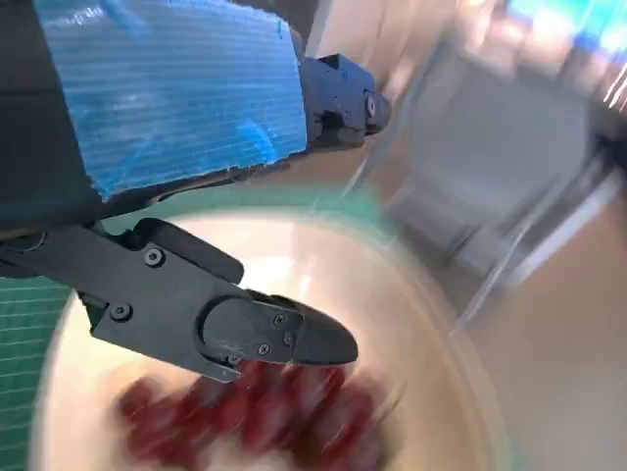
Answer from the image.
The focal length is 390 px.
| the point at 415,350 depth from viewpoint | 29 cm |
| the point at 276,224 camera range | 29 cm |
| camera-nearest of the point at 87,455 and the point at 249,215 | The point at 87,455 |
